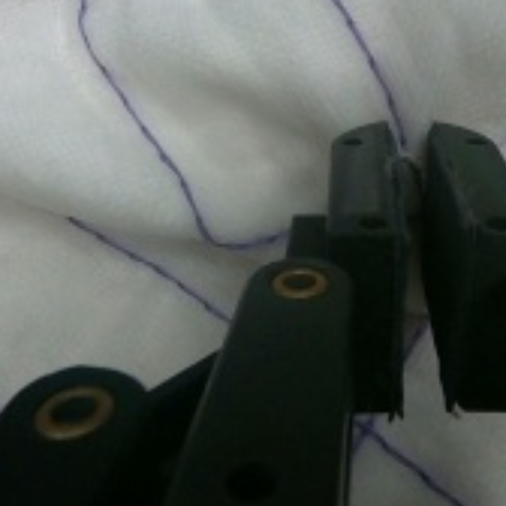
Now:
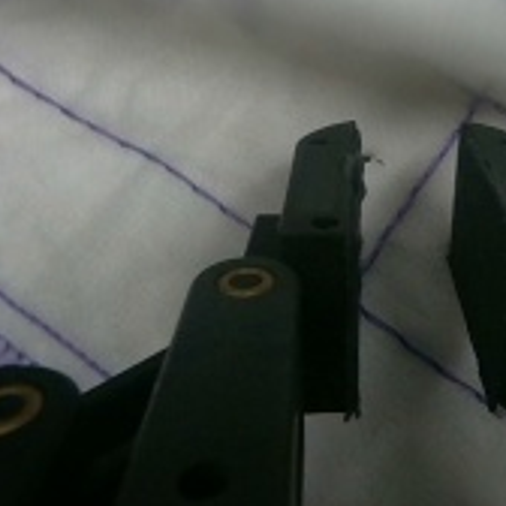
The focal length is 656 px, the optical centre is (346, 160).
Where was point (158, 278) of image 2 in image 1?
hidden
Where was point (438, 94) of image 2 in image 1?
hidden
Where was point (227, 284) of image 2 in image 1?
on the gripper
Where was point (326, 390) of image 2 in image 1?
on the gripper
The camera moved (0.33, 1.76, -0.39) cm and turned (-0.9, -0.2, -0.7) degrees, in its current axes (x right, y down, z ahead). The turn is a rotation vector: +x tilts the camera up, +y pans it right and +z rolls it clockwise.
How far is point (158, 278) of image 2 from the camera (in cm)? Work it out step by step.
Same point in image 1: hidden, so can't triangulate
Depth ≈ 10.9 cm
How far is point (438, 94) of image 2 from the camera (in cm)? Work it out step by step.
Same point in image 1: hidden, so can't triangulate
Depth ≈ 11.3 cm
